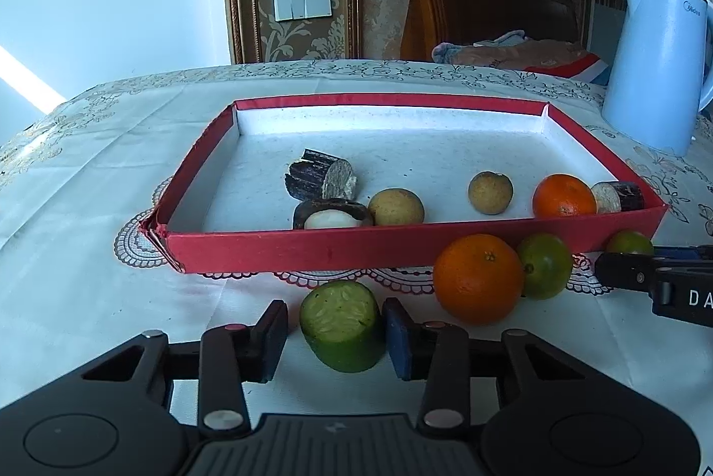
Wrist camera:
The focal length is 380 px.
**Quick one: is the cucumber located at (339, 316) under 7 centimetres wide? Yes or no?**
yes

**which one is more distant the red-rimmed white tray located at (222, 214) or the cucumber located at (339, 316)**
the red-rimmed white tray

